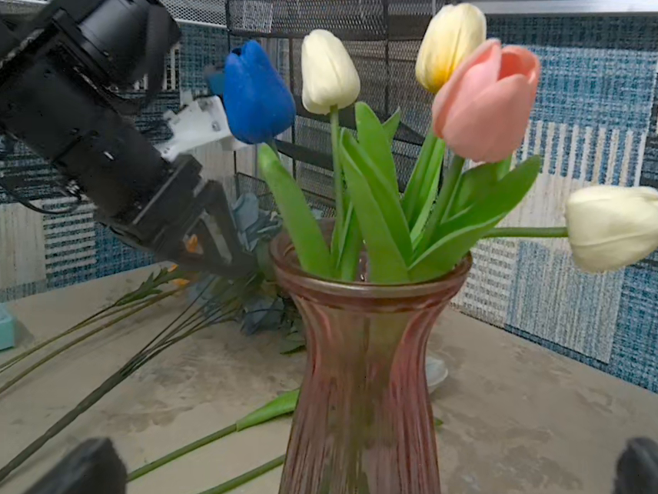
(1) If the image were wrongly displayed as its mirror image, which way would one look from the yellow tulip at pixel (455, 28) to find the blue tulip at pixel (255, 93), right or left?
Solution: right
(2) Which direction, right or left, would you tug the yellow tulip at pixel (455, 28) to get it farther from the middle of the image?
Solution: right
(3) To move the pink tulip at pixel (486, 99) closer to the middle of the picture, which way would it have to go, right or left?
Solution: left
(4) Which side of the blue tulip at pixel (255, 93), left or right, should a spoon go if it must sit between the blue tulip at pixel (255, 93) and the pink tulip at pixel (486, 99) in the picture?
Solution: right
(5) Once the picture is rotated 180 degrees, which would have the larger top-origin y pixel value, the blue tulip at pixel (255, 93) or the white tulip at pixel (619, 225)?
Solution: the blue tulip
